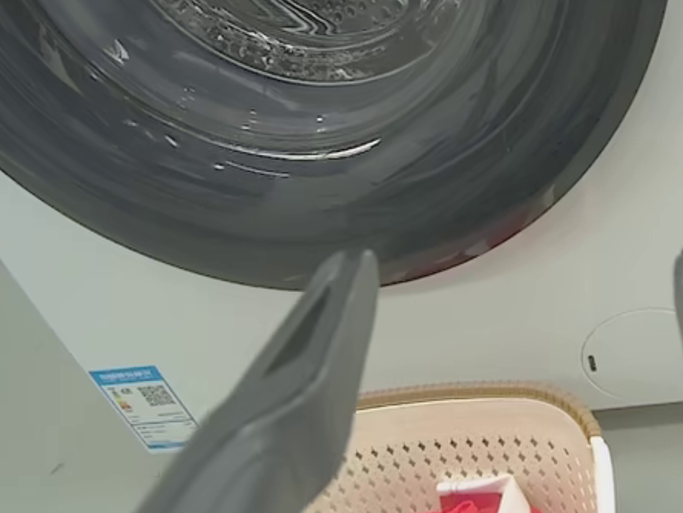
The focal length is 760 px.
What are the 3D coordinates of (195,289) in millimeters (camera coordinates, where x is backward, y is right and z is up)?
(-636, -108, -26)

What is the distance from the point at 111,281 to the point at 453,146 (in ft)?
1.020

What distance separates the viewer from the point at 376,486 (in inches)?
23.81

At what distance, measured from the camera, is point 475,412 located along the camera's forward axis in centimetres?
54.1

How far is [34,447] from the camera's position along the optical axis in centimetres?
96.5

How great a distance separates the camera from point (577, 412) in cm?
47.0

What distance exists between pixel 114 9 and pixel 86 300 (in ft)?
0.780

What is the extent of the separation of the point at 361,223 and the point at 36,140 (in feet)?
0.727

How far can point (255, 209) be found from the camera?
1.794ft

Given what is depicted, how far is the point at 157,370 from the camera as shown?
0.709 m

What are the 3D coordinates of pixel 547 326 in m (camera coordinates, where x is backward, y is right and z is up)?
(-0.574, 0.159, -0.056)

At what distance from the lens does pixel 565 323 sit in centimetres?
56.8

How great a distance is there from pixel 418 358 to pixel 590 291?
157 mm

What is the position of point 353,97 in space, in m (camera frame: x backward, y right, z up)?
(-0.526, 0.010, 0.108)

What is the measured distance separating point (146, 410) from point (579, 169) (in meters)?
0.470

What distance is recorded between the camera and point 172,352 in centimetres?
68.9

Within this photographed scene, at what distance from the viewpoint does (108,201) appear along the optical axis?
0.573 meters

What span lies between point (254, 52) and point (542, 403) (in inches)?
12.43
